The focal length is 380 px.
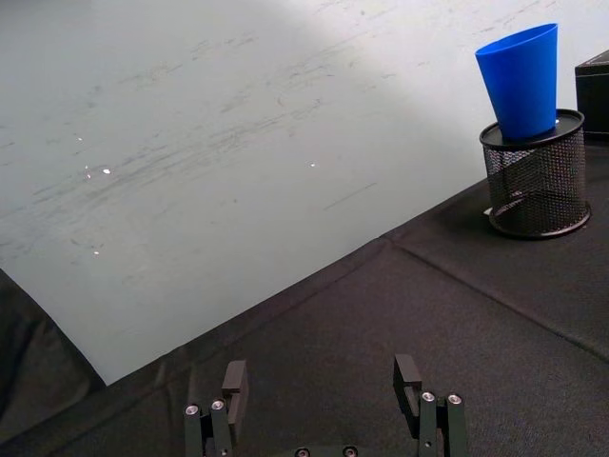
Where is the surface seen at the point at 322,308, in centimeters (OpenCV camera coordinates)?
(1.6, 8.8, 38.5)

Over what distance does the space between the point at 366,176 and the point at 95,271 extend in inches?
20.39

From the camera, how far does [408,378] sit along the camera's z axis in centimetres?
15.8

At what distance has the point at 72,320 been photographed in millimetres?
648

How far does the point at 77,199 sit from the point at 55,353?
238 millimetres

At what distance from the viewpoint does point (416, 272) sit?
0.38 metres

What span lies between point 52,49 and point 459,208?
1.946 ft

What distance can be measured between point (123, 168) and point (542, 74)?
0.57 meters

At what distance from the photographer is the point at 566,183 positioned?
1.074ft

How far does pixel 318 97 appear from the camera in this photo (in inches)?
25.93

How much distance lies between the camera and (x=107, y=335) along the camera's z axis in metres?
0.67

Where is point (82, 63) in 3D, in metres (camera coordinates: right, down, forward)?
(-0.326, -0.232, 0.540)

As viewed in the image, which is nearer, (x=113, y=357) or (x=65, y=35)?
(x=65, y=35)

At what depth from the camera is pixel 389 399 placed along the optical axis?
0.27m

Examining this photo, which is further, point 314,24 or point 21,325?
point 314,24

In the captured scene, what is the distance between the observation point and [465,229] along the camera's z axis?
40.8cm

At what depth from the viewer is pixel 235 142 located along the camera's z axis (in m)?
0.64

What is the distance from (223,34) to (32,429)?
0.57 meters

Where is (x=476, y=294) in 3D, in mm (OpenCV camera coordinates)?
(146, 62, 321)

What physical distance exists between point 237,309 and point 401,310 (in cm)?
46.6

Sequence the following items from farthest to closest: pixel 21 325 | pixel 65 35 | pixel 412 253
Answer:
pixel 65 35, pixel 21 325, pixel 412 253

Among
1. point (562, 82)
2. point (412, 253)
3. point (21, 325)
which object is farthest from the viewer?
point (562, 82)

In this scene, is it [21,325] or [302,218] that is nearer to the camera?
[21,325]
